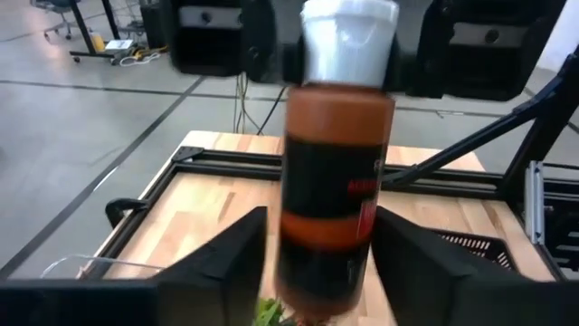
Q: What's the camera depth reading for the surface at 80,139? Use meters. Return JSON.
A: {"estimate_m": 2.35}
Q: Please tell me the depth of the surface at 536,248 as seen from the camera. Use meters. Return JSON.
A: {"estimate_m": 0.53}
Q: How much further from the lens than the surface at 374,30 is the surface at 5,104? Use meters. Return JSON.
A: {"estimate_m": 2.70}
Q: does the camera sit more than 1.5 m from the surface at 82,61
Return JSON.
A: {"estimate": true}
Q: How far off is the surface at 536,248 from the surface at 82,61? Use meters. Return JSON.
A: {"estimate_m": 4.76}
Q: Which is the more distant of the surface at 138,288 and the surface at 433,119? Return JSON.
A: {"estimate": "surface at 433,119"}
